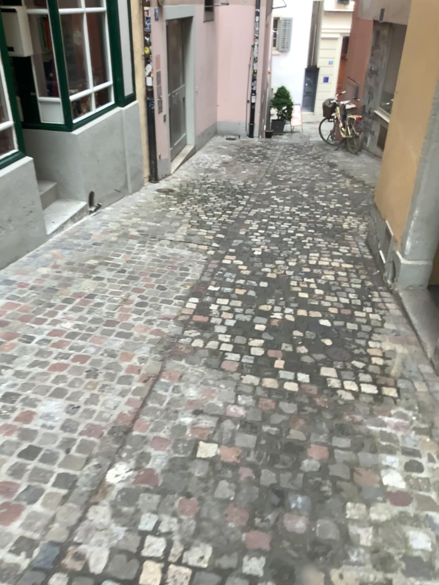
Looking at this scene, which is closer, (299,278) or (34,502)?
(34,502)

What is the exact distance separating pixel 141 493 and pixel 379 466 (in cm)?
105

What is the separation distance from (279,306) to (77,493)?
6.68 ft

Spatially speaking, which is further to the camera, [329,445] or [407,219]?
[407,219]

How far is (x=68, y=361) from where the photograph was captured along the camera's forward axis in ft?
8.98

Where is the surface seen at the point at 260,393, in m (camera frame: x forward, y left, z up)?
(2.61, -0.23, -0.58)

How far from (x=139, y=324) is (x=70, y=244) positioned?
157 centimetres

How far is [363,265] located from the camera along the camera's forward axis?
14.3 ft

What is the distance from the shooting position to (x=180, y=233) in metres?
4.91

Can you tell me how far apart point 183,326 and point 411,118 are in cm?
233

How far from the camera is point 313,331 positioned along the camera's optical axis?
3268mm

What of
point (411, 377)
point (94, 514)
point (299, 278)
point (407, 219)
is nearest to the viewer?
point (94, 514)

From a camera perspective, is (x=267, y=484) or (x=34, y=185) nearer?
(x=267, y=484)

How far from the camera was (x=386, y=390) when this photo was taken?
8.87ft

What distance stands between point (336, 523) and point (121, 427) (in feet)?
3.42

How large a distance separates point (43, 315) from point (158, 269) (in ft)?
3.66

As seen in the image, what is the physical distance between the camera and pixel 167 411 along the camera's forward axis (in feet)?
7.95

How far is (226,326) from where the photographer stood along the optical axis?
324 cm

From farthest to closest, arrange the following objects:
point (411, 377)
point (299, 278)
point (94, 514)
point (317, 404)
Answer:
point (299, 278)
point (411, 377)
point (317, 404)
point (94, 514)

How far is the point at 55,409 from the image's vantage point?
2.37m

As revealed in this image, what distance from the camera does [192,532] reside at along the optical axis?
70.4 inches

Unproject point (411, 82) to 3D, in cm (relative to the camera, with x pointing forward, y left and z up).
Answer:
(363, -145, 153)

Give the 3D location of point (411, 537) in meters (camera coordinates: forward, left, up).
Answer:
(1.82, -0.73, -0.95)
